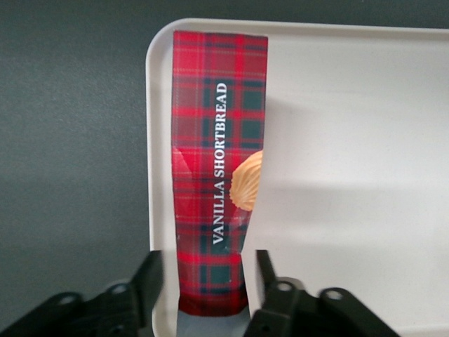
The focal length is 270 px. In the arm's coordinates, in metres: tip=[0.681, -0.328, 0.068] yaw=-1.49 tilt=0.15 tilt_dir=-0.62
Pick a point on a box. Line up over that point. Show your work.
Box: pixel (217, 161)
Going straight down, the gripper lands at: (206, 259)
Error right in the image ≈ 0.005 m
Error up in the image ≈ 0.059 m
Image right, in the arm's axes = (cos(yaw), sin(yaw)) = (cos(-1.49), sin(-1.49)) = (0.081, -0.997)
Image up, in the arm's axes = (-sin(yaw), cos(yaw)) = (0.997, 0.081)
Move = error right × image right + error up × image up = 0.005 × (0.081, -0.997) + 0.059 × (0.997, 0.081) = (0.059, 0.000) m
Goal = tip + move = (0.681, -0.328) + (0.059, 0.000) = (0.740, -0.328) m
Distance to move = √(0.059² + 0.000²) = 0.059 m
Lined up already (within 0.02 m)? 0.059 ≥ 0.02, so no
